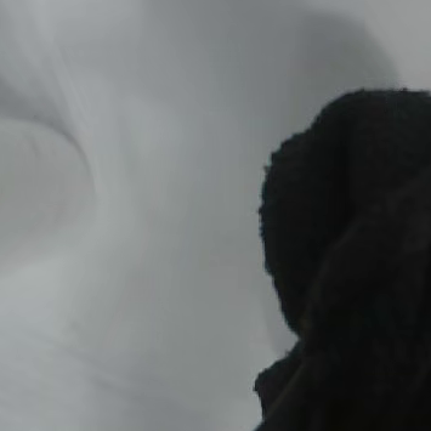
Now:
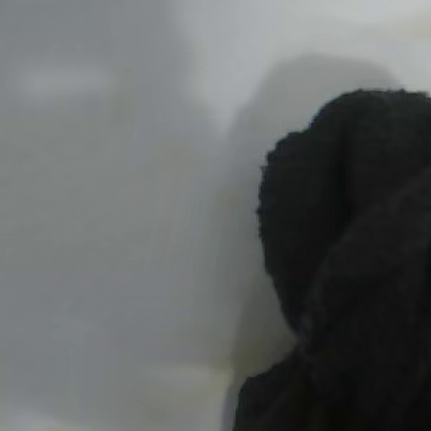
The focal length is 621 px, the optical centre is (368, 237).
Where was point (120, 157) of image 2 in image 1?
out of view
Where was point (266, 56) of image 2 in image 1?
out of view
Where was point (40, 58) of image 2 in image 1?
out of view
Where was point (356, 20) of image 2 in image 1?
out of view
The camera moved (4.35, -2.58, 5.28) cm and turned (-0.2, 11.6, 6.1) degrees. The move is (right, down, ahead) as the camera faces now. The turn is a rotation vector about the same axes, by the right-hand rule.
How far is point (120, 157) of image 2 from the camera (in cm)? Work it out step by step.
Same point in image 1: out of view, so can't triangulate
Depth by eye ≈ 13.3 cm
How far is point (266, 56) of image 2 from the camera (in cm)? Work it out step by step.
Same point in image 1: out of view, so can't triangulate
Depth by eye ≈ 12.9 cm
